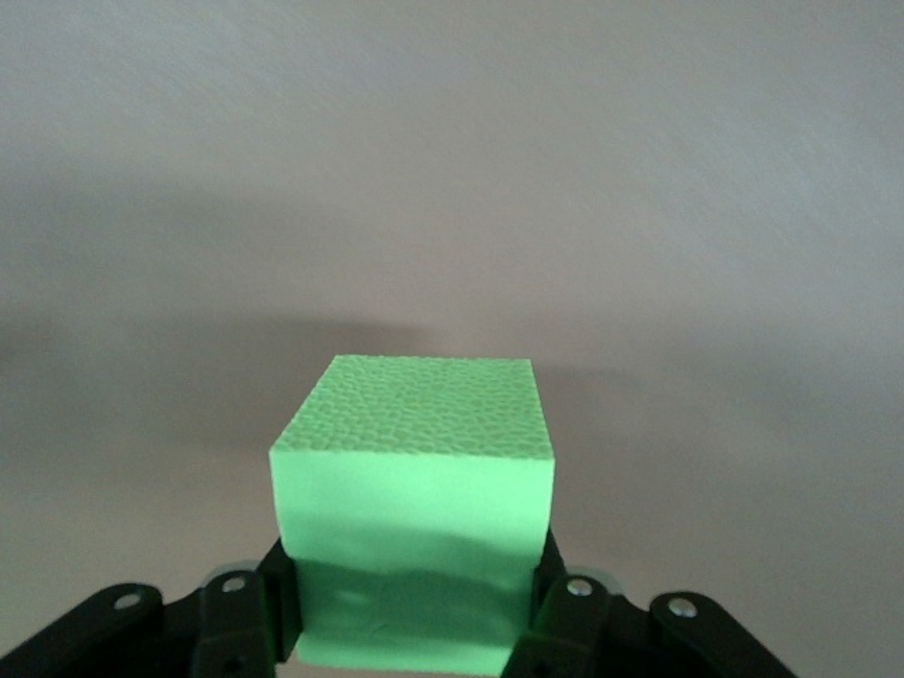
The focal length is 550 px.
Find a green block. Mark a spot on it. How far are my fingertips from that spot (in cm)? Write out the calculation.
Where the fingertips would meet: pixel (422, 552), depth ≈ 16.4 cm
Green block: pixel (413, 462), depth ≈ 11.4 cm
Ahead = object depth - fingertip depth = 11.4 - 16.4 = -5.0 cm
Right of the fingertips ≈ 0.1 cm
Down from the fingertips ≈ -3.8 cm
Total distance = √(ahead² + right² + down²) = √((-5.0)² + 0.1² + (-3.8)²) = 6.3 cm
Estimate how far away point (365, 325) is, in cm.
24.5
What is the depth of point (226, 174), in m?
0.227
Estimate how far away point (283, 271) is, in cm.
23.8
